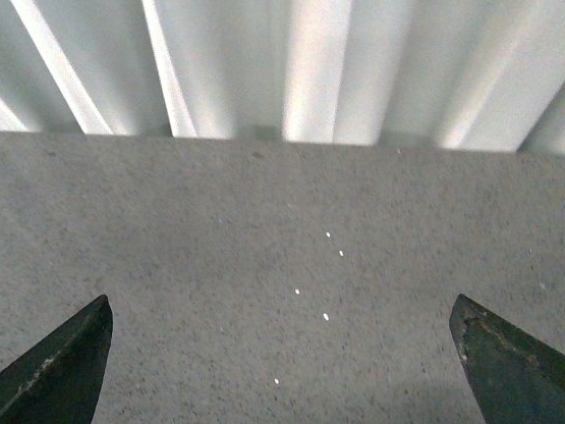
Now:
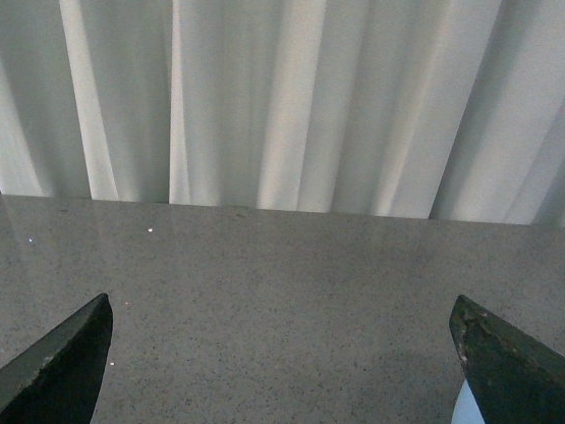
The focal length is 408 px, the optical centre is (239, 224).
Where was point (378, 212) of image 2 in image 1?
[446, 142]
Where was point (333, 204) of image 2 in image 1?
[383, 133]
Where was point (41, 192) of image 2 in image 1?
[24, 127]
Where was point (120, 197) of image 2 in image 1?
[114, 131]
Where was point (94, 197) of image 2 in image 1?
[85, 131]
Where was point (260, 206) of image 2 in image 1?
[284, 138]
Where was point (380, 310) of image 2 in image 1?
[418, 316]
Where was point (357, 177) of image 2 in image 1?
[417, 100]
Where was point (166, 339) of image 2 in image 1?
[154, 356]
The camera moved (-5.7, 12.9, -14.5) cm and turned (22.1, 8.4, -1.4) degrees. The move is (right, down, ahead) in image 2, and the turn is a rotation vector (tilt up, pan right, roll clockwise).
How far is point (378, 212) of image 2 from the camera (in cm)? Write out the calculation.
In image 1: (446, 142)
Lens distortion: small
Corrected for the turn = (446, 142) rotated by (-22.1, -8.4, 1.4) degrees = (375, 306)
Disparity in y = 306 - 212 = 94 px
Pixels from centre = 306 - 224 = 82 px
Depth = (focal length * move down - pixels from centre * move ahead) / disparity = (408 * 12.9 - 82 * (-14.5)) / 94 = (5263.2 - (-1189)) / 94 = 6452.2 / 94 = 68.6 cm
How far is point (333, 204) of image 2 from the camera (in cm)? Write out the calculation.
In image 1: (383, 133)
Lens distortion: small
Corrected for the turn = (383, 133) rotated by (-22.1, -8.4, 1.4) degrees = (317, 296)
Disparity in y = 296 - 204 = 92 px
Pixels from centre = 296 - 224 = 72 px
Depth = (focal length * move down - pixels from centre * move ahead) / disparity = (408 * 12.9 - 72 * (-14.5)) / 92 = (5263.2 - (-1044)) / 92 = 6307.2 / 92 = 68.6 cm
